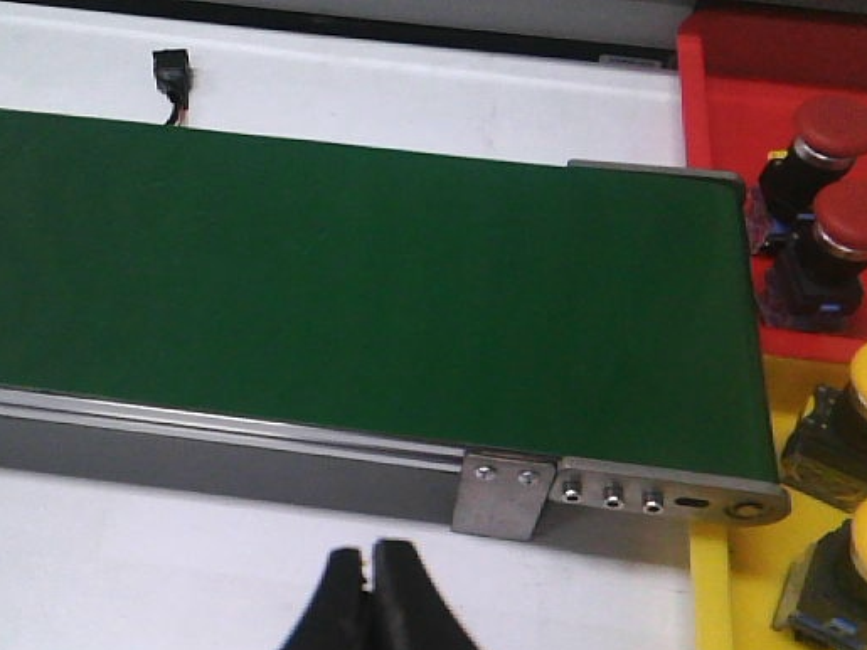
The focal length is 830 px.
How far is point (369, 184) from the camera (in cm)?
36.9
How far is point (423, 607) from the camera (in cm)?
9.3
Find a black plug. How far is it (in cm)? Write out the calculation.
Location: (172, 61)
Endpoints: (168, 50), (183, 115)
Apparent size = sqrt((183 - 168)^2 + (115 - 50)^2) = 67 px
Real size: about 4.2 cm
Distance = focal length * real size / apparent size = 830 * 4.2 / 67 = 52.0 cm
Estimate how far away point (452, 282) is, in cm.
34.0
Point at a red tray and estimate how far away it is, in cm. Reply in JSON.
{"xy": [751, 64], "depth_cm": 50.3}
